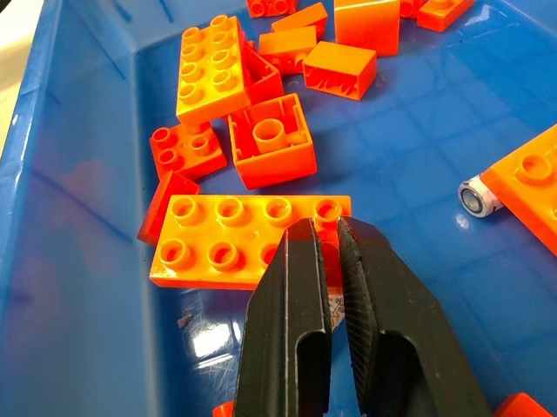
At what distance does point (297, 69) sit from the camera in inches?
7.16

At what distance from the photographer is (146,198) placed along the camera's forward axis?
0.16m

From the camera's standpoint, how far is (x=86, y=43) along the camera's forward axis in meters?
0.17

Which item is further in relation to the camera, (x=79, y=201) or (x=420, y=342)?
(x=79, y=201)

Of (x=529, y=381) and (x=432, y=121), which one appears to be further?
(x=432, y=121)

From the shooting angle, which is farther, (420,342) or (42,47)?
(42,47)

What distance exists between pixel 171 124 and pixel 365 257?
0.487 feet

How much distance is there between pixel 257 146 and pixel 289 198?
0.144 feet

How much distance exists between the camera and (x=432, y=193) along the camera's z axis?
5.17 inches

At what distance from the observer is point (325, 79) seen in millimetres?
170

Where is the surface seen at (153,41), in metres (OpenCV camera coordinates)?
(-0.086, -0.113, 0.233)

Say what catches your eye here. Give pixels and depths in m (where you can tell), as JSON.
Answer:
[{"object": "small pale printed cylinder", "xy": [336, 302]}, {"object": "long orange brick", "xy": [253, 240], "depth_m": 0.106}]

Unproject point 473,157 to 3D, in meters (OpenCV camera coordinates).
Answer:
(0.077, -0.019, 0.137)

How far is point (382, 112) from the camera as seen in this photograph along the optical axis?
0.526 ft

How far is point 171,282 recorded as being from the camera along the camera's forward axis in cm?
10.7

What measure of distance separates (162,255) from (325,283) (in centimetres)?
5.8

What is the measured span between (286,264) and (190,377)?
0.220ft

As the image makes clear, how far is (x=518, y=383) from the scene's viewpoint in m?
0.10
